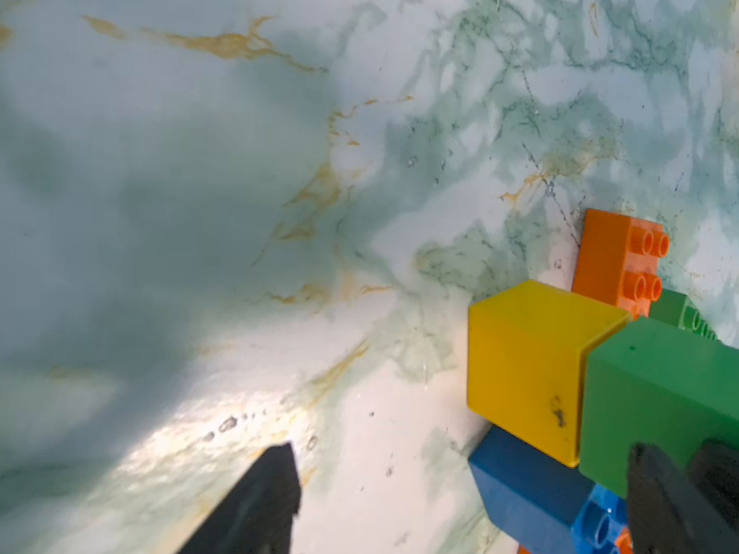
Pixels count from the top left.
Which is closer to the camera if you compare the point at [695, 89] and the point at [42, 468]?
The point at [42, 468].
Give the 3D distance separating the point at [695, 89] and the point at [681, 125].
Roughly 2.3 cm.
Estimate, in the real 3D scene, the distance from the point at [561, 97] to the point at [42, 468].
Roughly 16.5 cm.
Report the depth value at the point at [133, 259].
Roughly 10.5 cm.
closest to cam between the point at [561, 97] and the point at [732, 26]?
The point at [561, 97].
